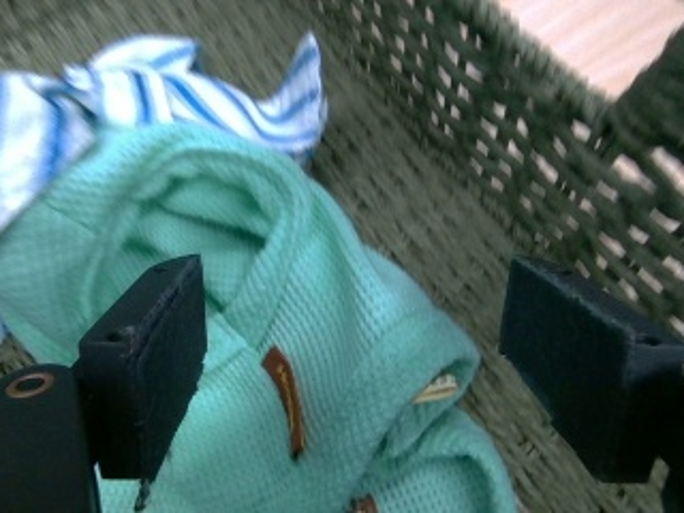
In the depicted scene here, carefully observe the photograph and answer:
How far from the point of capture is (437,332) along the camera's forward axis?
124 millimetres

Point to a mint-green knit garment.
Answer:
(332, 214)

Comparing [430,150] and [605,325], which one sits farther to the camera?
[430,150]

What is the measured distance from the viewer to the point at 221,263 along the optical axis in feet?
0.476

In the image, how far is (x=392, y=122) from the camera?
186mm

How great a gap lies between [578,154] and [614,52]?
0.117 m

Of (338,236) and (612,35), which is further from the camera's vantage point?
(612,35)

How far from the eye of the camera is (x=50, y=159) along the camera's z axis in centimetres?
10.1

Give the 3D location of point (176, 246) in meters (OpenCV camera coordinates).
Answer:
(-0.050, -0.003, 0.137)

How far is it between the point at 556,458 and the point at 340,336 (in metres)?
0.082

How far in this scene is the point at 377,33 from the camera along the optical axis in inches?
6.55

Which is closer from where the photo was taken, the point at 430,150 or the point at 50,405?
the point at 50,405

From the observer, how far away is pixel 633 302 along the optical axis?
14.5cm

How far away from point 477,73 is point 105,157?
0.105 metres

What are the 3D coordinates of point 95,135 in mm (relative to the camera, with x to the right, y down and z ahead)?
(-62, -31, 113)

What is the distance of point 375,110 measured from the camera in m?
0.188

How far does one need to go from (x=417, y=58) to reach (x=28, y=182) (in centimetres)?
12.1

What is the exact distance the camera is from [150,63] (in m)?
0.159
